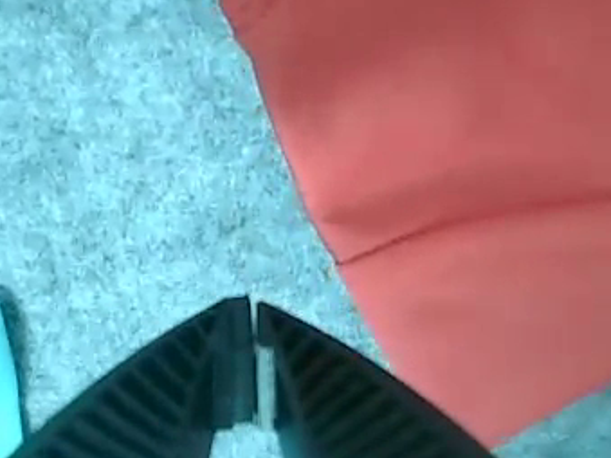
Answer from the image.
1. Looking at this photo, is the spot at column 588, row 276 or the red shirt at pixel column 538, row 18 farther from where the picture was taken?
spot at column 588, row 276
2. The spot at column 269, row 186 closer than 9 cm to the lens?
no
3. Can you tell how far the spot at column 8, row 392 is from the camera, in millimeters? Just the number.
192
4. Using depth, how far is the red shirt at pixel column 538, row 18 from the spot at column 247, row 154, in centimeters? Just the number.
6.7
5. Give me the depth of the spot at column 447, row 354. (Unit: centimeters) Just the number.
20.4
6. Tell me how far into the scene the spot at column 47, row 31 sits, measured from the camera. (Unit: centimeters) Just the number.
15.9
